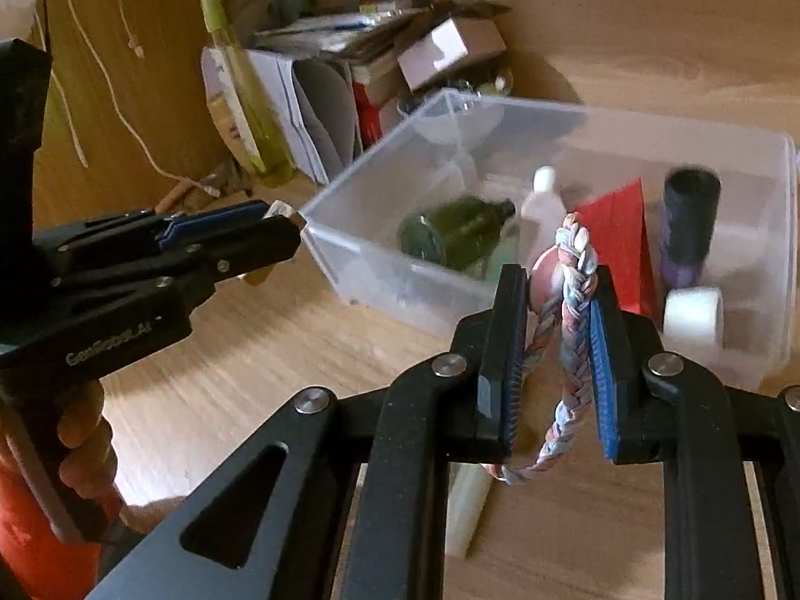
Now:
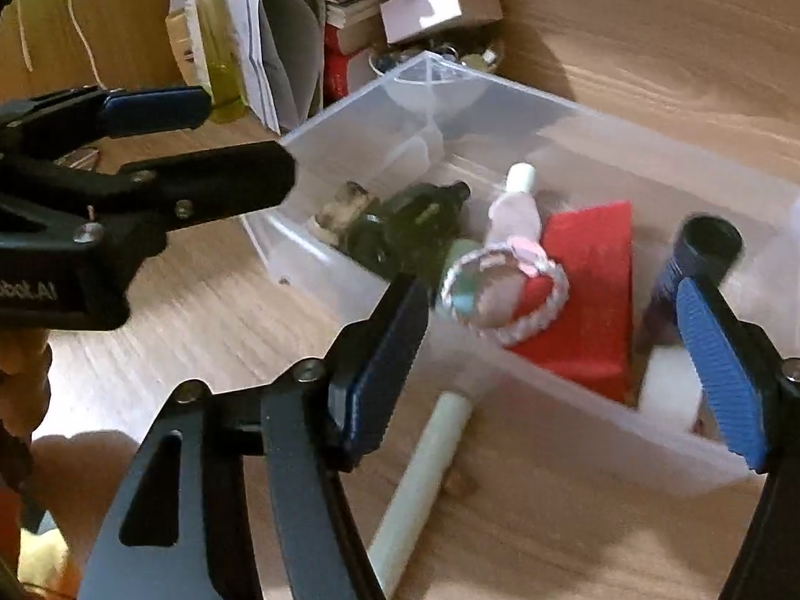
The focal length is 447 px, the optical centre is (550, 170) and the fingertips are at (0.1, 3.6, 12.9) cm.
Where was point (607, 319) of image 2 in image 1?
[628, 277]
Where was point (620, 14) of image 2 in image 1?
[605, 21]
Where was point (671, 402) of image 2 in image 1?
[696, 333]
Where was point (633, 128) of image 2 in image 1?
[636, 117]
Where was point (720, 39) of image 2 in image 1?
[696, 22]
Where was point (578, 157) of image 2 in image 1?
[593, 153]
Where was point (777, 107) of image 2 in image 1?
[763, 72]
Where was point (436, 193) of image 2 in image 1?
[480, 208]
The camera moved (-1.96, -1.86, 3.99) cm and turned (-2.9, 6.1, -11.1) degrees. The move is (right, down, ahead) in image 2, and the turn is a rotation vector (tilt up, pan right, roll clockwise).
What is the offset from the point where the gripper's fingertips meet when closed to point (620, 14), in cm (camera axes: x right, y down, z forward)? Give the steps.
Match in image 1: (605, 21)
Lens distortion: small
With the camera's turn undone = (605, 21) rotated by (2.9, -6.1, 11.1) degrees = (588, 6)
Shift in x = 588 − 620 = -32 px
Pixels from centre = 588 − 550 = 38 px
Depth = (focal length × move right − pixels from centre × move ahead) / shift = (447 × (-1.96) − 38 × 3.99) / (-32) = (-876.12 − 151.62) / (-32) = -1027.74 / (-32) = 32.1 cm
Right of the camera ≈ 5.4 cm
Down from the camera ≈ -11.9 cm
From the fingertips = (right, down, depth) − fingertips = (5.4, -11.9, 32.1) − (0.1, 3.6, 12.9) = (5.3, -15.5, 19.2) cm
Between the fingers? no
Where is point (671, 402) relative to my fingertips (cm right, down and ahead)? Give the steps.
Match in image 1: (696, 333)
Lens distortion: too large to triangulate
Depth ≈ 15.8 cm
Right of the camera ≈ 4.9 cm
Down from the camera ≈ 9.4 cm
From the fingertips = (right, down, depth) − fingertips = (4.9, 9.4, 15.8) − (0.1, 3.6, 12.9) = (4.8, 5.8, 2.9) cm
Between the fingers? no
